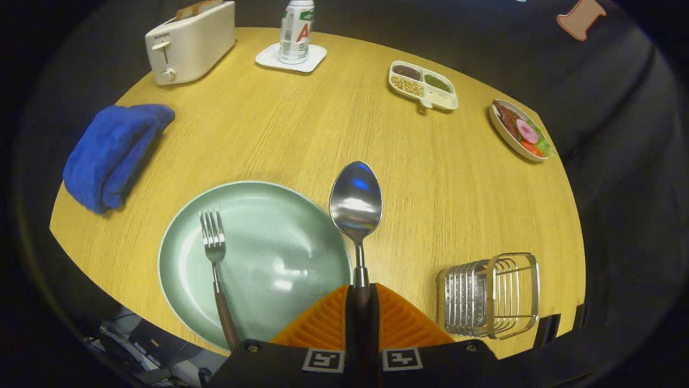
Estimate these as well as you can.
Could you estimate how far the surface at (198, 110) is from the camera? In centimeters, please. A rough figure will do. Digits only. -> 30
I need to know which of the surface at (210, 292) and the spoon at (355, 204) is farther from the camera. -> surface at (210, 292)
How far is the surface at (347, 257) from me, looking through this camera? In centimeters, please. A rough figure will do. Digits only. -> 22
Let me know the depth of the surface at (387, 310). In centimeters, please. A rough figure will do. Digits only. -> 11
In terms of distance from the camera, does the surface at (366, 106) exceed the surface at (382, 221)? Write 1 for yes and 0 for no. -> 1
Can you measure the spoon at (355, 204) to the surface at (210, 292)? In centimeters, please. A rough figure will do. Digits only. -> 19
